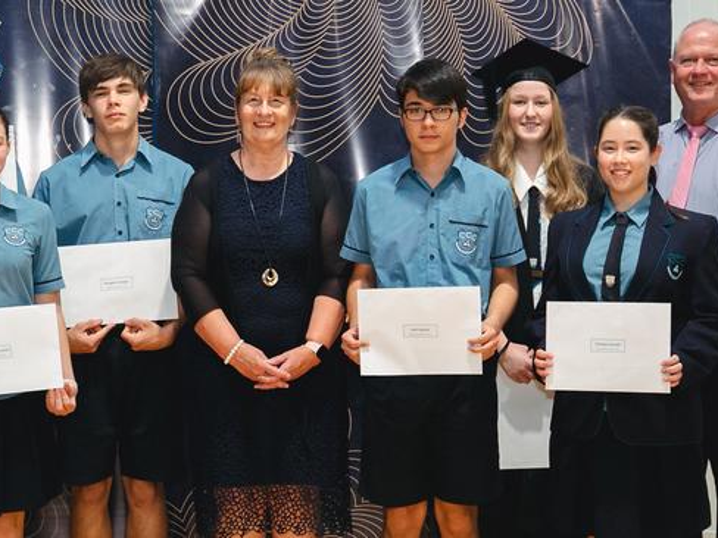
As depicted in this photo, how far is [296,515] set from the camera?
3239 mm

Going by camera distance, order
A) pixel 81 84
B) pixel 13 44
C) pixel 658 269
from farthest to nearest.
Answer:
pixel 13 44 → pixel 81 84 → pixel 658 269

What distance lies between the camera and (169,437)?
3429 mm

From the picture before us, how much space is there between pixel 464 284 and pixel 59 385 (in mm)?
1352

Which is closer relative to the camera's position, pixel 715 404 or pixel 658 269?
pixel 658 269

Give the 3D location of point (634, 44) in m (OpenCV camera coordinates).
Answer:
(1.24, -1.01, 4.31)

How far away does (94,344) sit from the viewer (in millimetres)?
3318

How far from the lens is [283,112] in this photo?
127 inches

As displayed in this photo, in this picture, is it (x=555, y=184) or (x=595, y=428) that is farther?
(x=555, y=184)

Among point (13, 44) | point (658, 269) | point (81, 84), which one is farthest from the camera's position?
point (13, 44)

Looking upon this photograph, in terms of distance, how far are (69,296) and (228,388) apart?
68 centimetres

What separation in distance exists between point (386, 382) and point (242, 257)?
63 cm

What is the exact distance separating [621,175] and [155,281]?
162cm

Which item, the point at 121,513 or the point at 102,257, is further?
the point at 121,513

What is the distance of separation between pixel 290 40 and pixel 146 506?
206 cm

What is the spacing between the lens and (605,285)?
2.96 m

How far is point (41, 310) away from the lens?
300 cm

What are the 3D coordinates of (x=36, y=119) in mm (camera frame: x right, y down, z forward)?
(-1421, -657, 4144)

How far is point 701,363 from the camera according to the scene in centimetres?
293

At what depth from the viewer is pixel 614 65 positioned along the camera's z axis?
431 centimetres

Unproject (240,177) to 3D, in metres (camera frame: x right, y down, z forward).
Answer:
(-0.41, -0.32, 3.26)

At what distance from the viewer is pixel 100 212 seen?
3446mm

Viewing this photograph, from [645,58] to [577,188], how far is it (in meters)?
1.10
